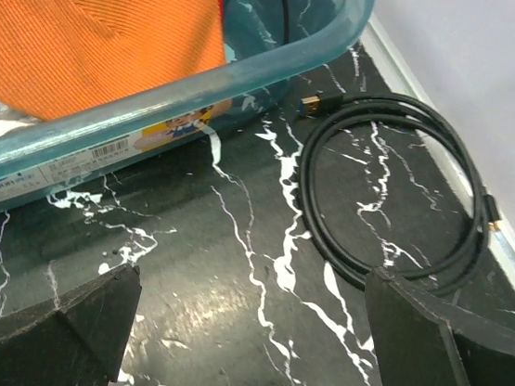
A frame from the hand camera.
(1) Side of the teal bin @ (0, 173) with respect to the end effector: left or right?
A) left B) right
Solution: A
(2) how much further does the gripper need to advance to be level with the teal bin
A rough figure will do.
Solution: 3 centimeters.
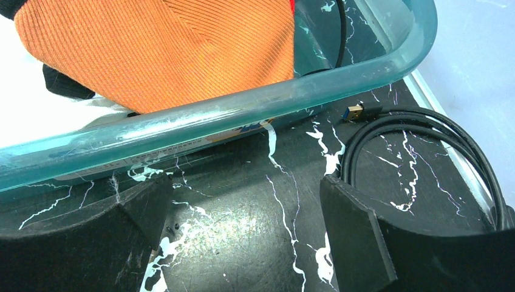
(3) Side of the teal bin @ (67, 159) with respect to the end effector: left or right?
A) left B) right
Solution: A
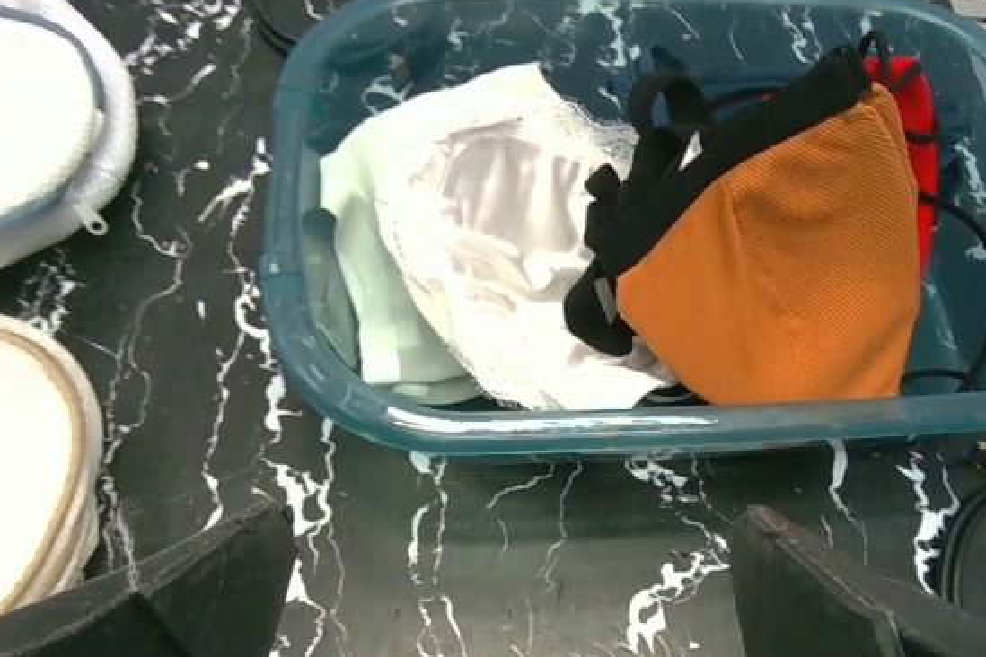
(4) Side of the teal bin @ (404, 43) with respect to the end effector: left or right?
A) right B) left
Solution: B
